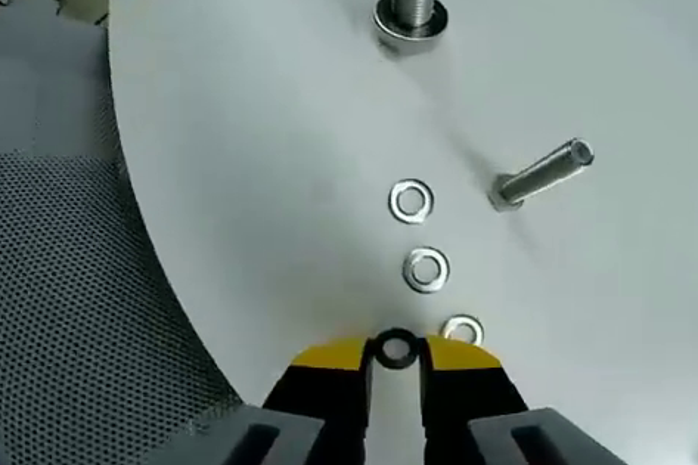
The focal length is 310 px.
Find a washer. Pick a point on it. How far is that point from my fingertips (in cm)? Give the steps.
Where the fingertips would meet: at (407, 330), depth ≈ 12.8 cm
Washer: at (406, 186), depth ≈ 13.6 cm
Forward = object depth − fingertip depth = 13.6 − 12.8 = 0.8 cm
Right of the fingertips ≈ 0.0 cm
Down from the fingertips ≈ -6.2 cm
Straight-line distance = √(forward² + right² + down²) = √(0.8² + 0.0² + (-6.2)²) = 6.3 cm
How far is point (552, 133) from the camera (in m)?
0.143
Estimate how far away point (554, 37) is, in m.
0.156
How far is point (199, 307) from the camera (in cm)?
12.5
